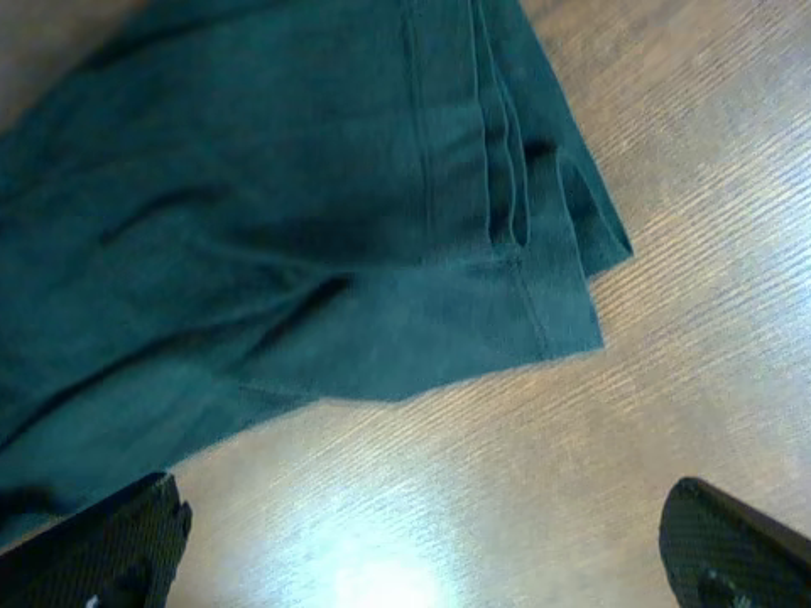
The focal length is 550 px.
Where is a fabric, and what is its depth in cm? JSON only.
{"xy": [286, 218], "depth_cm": 21.8}
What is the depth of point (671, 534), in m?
0.093
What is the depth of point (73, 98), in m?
0.229
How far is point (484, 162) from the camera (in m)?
0.190
